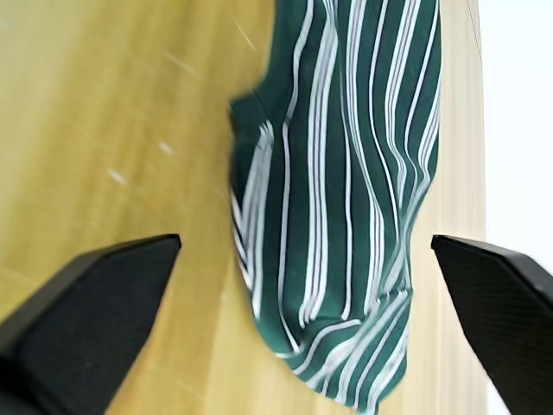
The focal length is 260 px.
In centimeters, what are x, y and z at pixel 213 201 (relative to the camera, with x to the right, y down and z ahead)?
(-3.4, -1.1, 13.4)

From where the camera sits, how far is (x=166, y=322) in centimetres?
11.6

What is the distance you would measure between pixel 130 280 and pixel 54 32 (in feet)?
0.33

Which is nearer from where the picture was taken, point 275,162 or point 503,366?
point 503,366

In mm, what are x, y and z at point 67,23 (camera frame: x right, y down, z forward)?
(-79, -74, 95)

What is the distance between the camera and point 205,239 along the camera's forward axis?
0.427 feet

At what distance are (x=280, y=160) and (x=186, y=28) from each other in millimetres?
76

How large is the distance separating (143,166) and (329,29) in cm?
14.4

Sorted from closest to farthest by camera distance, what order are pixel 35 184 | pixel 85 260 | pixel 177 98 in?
pixel 85 260, pixel 35 184, pixel 177 98

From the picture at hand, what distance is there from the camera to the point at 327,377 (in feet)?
0.57

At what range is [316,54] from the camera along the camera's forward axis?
160 mm

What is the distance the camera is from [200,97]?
0.13 m

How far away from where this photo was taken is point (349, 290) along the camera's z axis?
0.16m

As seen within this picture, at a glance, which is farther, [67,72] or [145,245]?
[67,72]

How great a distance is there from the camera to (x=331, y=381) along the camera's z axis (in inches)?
7.04

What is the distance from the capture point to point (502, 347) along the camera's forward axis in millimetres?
61

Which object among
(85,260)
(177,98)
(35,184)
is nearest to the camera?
(85,260)

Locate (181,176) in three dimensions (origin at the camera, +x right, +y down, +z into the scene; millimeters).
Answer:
(-47, -22, 123)

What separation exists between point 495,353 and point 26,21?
17.4cm

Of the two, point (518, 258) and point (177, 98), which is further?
point (177, 98)

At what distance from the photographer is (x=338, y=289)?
157 millimetres

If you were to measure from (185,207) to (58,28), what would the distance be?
0.08m
